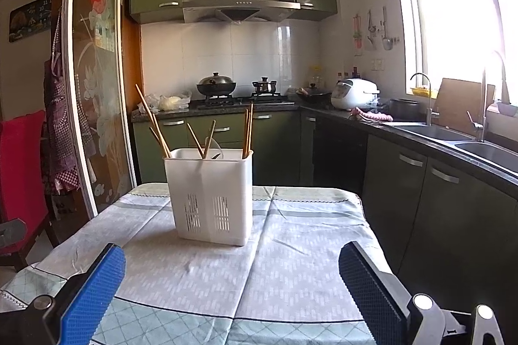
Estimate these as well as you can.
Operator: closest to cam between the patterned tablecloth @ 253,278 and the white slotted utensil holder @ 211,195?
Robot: the patterned tablecloth
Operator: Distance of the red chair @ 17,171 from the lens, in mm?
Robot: 885 millimetres
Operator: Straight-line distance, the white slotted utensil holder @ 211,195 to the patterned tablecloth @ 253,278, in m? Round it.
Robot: 0.15 metres
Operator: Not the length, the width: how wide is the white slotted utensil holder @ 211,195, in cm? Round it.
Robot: 14 centimetres
